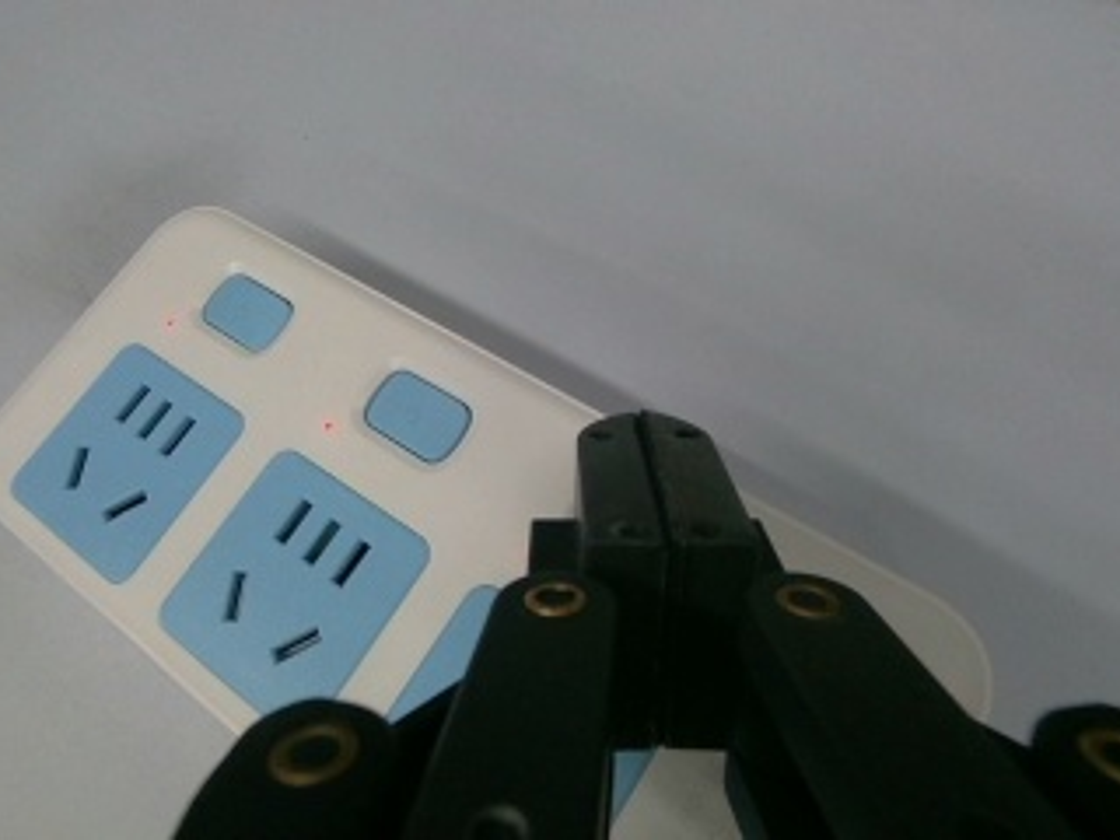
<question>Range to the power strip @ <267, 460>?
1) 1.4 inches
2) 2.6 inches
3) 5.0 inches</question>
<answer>3) 5.0 inches</answer>
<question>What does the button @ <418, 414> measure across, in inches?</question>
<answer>0.4 inches</answer>
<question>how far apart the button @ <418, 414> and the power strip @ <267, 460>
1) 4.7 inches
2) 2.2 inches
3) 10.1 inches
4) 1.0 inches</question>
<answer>4) 1.0 inches</answer>
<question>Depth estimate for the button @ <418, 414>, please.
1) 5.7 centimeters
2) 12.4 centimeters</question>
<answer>2) 12.4 centimeters</answer>
